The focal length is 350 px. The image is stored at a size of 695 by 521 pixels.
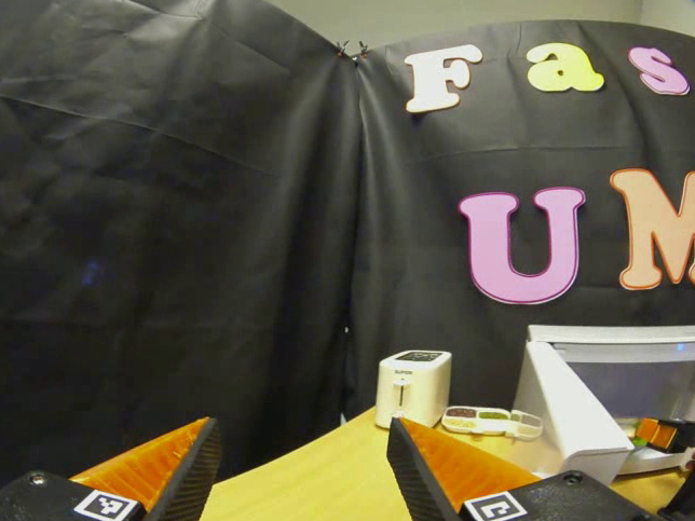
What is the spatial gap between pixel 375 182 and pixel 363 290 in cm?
36.3

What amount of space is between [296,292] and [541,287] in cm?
56.2

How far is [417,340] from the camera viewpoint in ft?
2.83

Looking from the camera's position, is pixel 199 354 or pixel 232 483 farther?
pixel 199 354

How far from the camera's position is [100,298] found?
40.7 cm

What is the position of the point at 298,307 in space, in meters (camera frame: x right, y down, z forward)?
(-0.111, 0.123, 0.772)

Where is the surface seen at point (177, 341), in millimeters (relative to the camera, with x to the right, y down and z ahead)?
(-279, 153, 508)

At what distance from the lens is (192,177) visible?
551 mm

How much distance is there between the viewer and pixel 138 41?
43.5 centimetres

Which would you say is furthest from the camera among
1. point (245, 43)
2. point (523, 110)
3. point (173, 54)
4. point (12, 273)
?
point (523, 110)

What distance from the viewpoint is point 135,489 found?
0.07 metres

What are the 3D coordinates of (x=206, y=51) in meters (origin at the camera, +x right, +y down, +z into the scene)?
(-0.280, -0.514, 0.564)

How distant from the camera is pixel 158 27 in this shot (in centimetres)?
46.3

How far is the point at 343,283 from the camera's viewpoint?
92.5cm

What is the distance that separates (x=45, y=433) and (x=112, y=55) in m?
0.72

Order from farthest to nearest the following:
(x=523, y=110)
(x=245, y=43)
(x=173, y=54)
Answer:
(x=523, y=110)
(x=245, y=43)
(x=173, y=54)

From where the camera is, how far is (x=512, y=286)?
2.418 ft

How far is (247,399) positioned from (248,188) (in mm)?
486

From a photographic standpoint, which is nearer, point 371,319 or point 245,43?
point 245,43

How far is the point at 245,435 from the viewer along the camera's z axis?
0.60m

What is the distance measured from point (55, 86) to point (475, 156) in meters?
0.93

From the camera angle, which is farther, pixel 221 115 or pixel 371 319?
pixel 371 319

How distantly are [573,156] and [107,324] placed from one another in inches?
40.12
